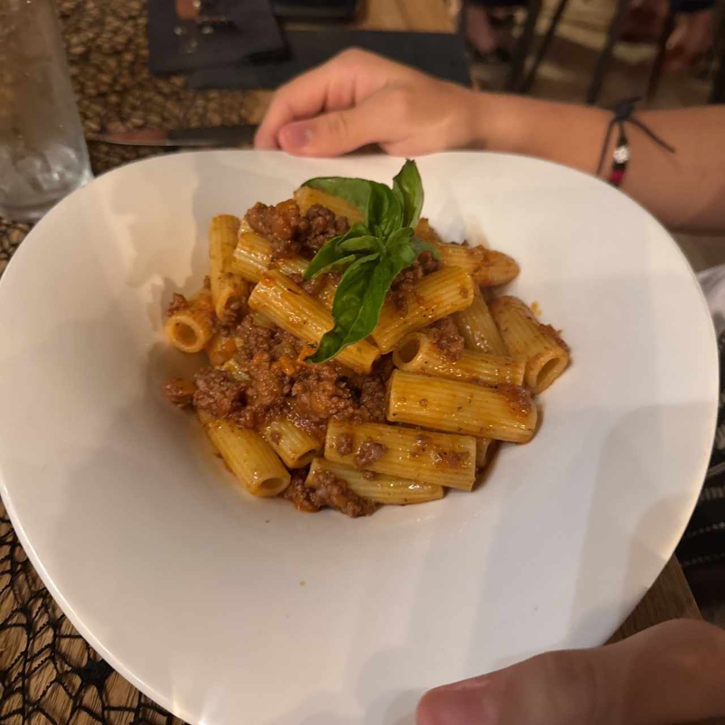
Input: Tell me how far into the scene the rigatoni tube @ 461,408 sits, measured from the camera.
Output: 11.3 inches
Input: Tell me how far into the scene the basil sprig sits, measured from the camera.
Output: 11.0 inches
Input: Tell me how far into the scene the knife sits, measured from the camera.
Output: 16.0 inches
